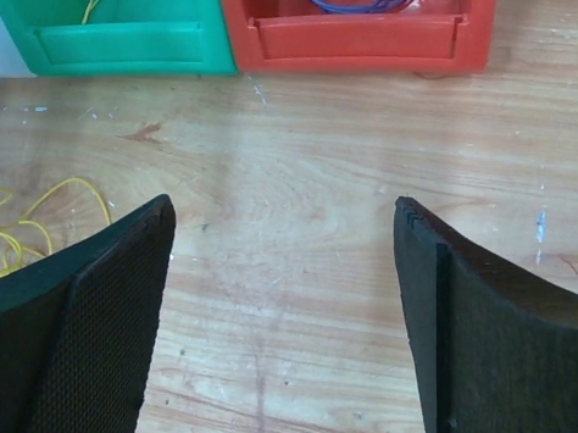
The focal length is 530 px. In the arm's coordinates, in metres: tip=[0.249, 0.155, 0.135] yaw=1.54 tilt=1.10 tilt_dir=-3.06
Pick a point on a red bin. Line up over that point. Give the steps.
Red bin: pixel (356, 39)
Spot straight below the gripper: (347, 232)
Offset right in the image: about 0.012 m
Offset up in the image: about 0.085 m
Image right, in the arm's axes = (cos(yaw), sin(yaw)) = (cos(1.54), sin(1.54)) = (0.031, 1.000)
Image up, in the arm's axes = (-sin(yaw), cos(yaw)) = (-1.000, 0.031)
Move = offset right * image right + offset up * image up = 0.012 * (0.031, 1.000) + 0.085 * (-1.000, 0.031) = (-0.085, 0.015) m
Target = tip + move = (0.249, 0.155) + (-0.085, 0.015) = (0.164, 0.170) m
Length of the move = sqrt((-0.085)^2 + 0.015^2) = 0.086 m
Lined up already (within 0.02 m)? 0.086 >= 0.02, so no
